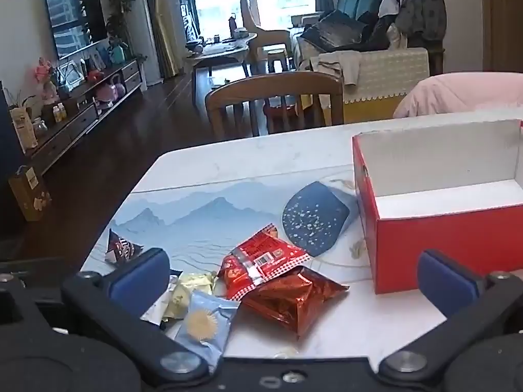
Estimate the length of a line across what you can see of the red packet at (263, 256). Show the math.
Real size ≈ 8.5 cm
Opposite edges: (223, 280), (287, 243)
Size in pixels = √((287 − 223)² + (280 − 243)²) = 74 px
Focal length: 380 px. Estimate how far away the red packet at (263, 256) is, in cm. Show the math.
Depth = focal length × real size / size in pixels = 380 × 8.5 / 74 = 43.6 cm
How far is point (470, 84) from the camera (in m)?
0.975
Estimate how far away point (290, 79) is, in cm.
121.8
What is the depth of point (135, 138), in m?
3.122
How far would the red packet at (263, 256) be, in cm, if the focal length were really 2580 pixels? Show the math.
Depth = focal length × real size / size in pixels = 2580 × 8.5 / 74 = 296.4 cm
